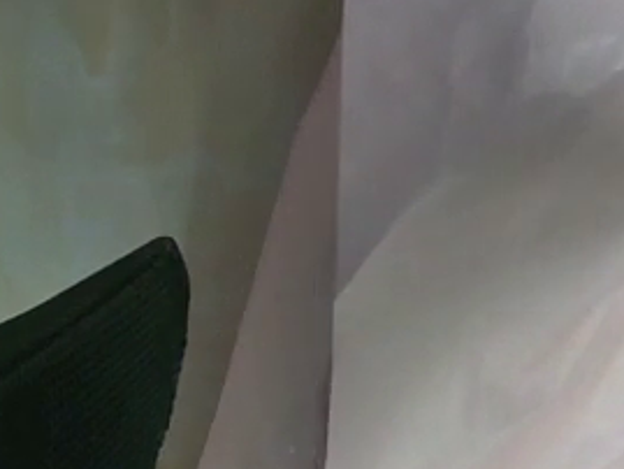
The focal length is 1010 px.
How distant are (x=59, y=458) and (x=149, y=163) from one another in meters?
0.088

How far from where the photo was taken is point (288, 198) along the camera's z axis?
0.662ft

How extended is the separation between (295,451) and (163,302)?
92 mm

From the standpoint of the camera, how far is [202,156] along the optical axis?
0.191 metres

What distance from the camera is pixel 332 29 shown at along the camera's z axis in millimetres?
193

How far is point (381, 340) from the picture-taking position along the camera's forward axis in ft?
0.508

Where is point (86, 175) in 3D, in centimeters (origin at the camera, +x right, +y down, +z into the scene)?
(-3.8, -1.1, 18.2)

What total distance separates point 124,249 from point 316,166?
0.128 feet

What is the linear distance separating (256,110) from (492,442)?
0.245ft

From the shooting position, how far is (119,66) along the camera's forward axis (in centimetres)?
17.7

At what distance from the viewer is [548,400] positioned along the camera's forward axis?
0.582ft

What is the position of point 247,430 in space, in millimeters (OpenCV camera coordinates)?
(-12, 40, 217)

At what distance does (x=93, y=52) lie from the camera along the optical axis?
174 mm

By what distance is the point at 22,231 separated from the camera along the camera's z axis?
0.181 meters

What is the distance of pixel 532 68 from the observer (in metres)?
0.131

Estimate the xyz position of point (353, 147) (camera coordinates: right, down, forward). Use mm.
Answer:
(6, -12, 135)

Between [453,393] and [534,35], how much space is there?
65mm
